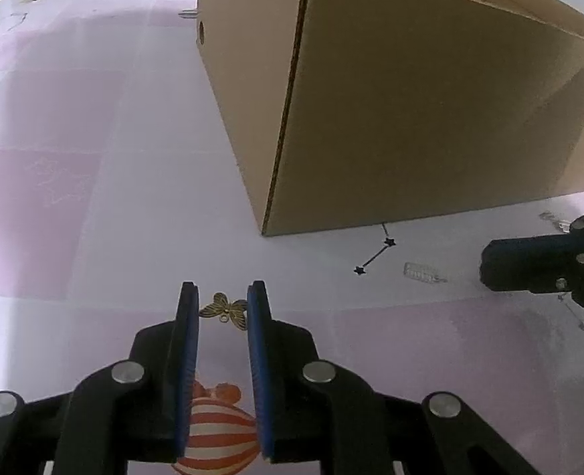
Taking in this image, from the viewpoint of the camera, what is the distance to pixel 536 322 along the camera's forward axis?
0.174 meters

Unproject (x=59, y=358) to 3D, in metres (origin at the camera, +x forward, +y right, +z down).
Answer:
(0.124, -0.080, 0.045)

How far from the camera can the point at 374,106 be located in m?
0.141

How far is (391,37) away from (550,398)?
163 millimetres

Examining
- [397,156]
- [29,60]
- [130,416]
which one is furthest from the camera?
[29,60]

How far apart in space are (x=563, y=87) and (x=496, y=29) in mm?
69

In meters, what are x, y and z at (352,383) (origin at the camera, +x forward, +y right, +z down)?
(0.081, 0.013, 0.030)

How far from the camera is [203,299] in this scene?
154 millimetres

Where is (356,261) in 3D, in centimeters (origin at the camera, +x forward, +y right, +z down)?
(18.1, 2.9, 1.1)

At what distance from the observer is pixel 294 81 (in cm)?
12.6

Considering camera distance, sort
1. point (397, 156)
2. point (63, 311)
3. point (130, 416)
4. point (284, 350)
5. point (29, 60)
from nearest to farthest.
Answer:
point (130, 416), point (284, 350), point (63, 311), point (397, 156), point (29, 60)

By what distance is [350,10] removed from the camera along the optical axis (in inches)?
4.33

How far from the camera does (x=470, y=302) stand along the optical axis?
17.7 cm

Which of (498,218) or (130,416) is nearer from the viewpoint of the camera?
(130,416)

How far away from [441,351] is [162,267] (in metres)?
0.119

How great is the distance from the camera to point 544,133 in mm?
186

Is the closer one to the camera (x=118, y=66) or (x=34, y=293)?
(x=34, y=293)

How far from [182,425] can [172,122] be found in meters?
0.194

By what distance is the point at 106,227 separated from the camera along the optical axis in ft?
0.548

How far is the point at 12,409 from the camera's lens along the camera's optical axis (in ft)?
0.199

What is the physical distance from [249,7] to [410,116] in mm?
83
